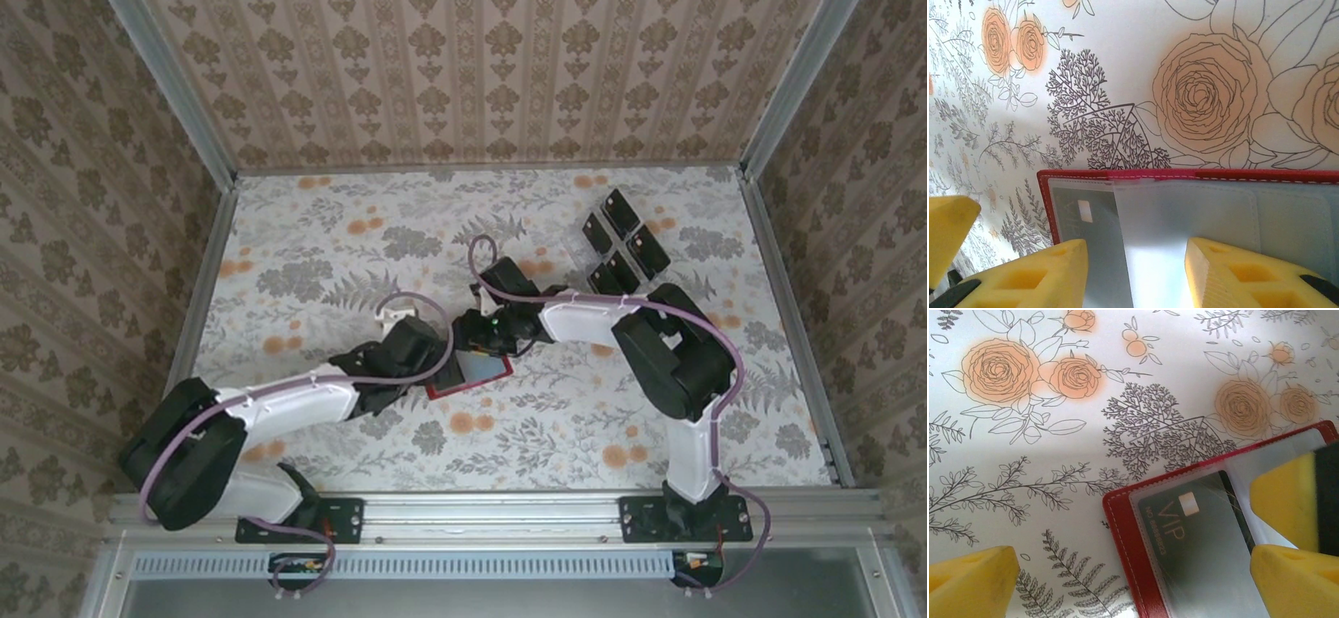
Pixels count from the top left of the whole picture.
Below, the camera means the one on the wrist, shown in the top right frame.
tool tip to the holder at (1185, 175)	3.3cm
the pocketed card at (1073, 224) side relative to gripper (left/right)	left
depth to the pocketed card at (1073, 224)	13.8cm
